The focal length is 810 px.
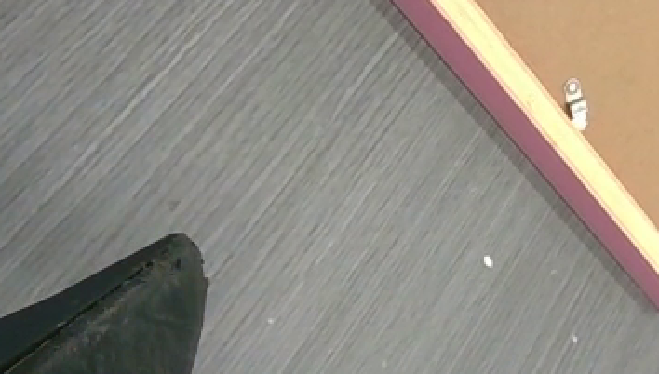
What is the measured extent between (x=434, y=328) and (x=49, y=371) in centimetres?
22.8

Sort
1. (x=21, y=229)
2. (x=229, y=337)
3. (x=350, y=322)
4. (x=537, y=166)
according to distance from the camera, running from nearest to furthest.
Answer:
(x=21, y=229) → (x=229, y=337) → (x=350, y=322) → (x=537, y=166)

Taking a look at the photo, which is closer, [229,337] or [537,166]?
[229,337]

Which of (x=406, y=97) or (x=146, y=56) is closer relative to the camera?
(x=146, y=56)

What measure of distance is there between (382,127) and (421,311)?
0.073 meters

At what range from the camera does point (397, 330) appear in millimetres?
304

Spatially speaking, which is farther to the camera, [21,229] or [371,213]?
[371,213]

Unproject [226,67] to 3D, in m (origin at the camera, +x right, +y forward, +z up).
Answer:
(-0.033, 0.274, 0.039)

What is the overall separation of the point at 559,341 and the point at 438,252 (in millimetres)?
79

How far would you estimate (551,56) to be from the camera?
1.022 ft

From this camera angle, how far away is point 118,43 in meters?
0.257

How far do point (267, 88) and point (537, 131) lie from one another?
0.366 feet

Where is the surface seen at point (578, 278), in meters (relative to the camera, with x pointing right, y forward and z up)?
(0.112, 0.350, -0.041)

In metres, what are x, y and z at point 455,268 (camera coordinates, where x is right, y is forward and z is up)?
(0.051, 0.317, -0.033)

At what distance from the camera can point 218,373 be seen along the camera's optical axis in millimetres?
272

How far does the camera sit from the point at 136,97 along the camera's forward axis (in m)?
0.260

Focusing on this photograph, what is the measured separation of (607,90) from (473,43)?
6.8 cm

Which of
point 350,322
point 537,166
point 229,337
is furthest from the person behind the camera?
point 537,166

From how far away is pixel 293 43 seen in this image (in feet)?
0.934

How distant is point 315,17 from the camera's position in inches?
11.38

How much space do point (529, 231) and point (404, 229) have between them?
0.064 m

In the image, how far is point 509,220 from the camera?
331 mm

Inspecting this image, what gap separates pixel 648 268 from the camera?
355mm
